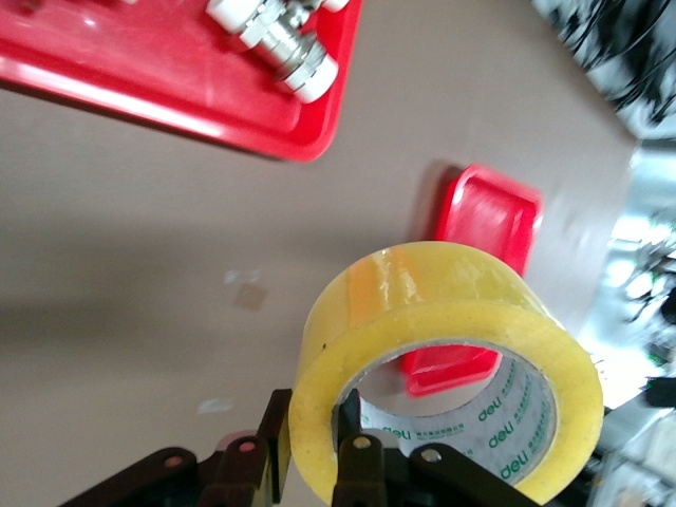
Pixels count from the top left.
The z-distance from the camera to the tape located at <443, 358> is sixty-four centimetres.
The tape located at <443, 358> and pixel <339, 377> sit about fifty-four centimetres from each other.
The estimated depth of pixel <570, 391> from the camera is fourteen centimetres.
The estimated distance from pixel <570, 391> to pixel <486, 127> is fifty-one centimetres.
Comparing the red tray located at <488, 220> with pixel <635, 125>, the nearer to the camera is the red tray located at <488, 220>.
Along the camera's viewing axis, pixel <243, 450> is twelve centimetres out.
